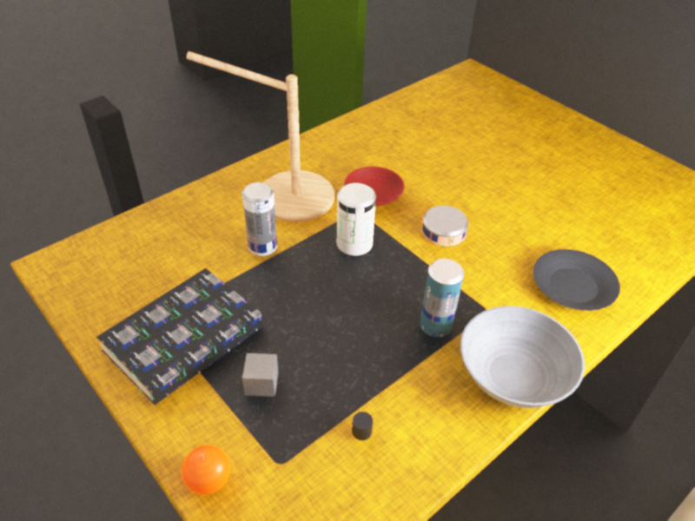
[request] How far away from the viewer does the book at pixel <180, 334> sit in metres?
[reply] 0.989 m
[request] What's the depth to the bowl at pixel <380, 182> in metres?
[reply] 1.320 m
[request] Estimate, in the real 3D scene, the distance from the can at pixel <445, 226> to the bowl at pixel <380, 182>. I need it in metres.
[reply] 0.202 m
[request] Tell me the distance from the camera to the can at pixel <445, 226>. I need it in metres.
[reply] 1.184 m
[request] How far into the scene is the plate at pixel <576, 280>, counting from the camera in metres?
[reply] 1.137 m
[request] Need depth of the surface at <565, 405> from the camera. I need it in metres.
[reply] 1.977 m
